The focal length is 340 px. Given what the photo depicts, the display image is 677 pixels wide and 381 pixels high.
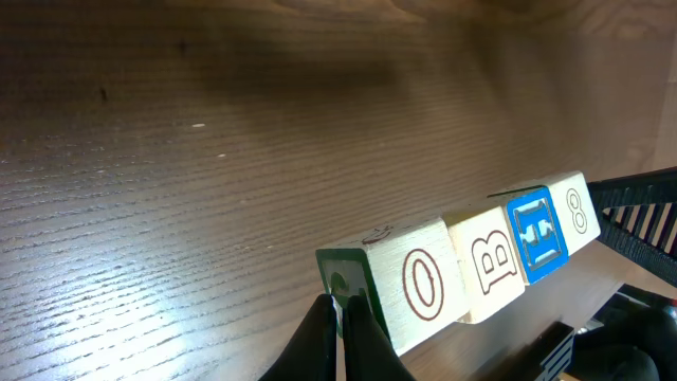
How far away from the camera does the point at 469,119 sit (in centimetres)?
29.0

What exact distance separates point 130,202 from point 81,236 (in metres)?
0.02

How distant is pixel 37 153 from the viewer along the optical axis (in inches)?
5.14

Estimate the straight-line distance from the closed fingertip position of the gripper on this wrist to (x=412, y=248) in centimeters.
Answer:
2.8

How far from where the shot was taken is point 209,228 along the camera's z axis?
0.17 meters

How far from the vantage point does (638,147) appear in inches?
23.54

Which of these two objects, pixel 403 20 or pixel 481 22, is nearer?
pixel 403 20

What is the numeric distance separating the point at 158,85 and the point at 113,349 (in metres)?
0.12

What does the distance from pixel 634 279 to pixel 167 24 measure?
95.7 cm

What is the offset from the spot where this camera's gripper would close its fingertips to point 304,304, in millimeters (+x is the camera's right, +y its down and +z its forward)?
(-22, 38, 124)

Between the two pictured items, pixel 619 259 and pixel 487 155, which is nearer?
pixel 487 155

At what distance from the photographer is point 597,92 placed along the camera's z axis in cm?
44.8

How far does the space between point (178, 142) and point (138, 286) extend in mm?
70

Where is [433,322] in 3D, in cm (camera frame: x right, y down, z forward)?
(2.6, 3.7, 9.6)

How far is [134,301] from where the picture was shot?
15.9cm

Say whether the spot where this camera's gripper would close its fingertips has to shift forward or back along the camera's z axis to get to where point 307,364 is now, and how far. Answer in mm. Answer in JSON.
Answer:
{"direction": "back", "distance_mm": 36}

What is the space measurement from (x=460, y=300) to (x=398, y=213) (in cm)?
15.5

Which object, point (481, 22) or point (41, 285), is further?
point (481, 22)

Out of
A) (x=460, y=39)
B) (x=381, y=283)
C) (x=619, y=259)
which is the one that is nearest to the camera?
(x=381, y=283)

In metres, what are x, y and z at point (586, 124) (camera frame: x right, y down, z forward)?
(0.321, -0.088, 0.443)

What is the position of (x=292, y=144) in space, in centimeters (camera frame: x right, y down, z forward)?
(-2.7, -2.7, 19.5)

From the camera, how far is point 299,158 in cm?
19.9

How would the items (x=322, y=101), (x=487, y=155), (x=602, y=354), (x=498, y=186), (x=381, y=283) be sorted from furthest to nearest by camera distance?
(x=602, y=354), (x=498, y=186), (x=487, y=155), (x=322, y=101), (x=381, y=283)

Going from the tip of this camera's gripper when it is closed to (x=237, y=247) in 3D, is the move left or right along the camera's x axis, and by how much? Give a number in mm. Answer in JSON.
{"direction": "left", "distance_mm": 55}

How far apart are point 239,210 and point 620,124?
603 mm

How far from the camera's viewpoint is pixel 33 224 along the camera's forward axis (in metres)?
0.13

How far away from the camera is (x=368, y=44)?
0.708 ft
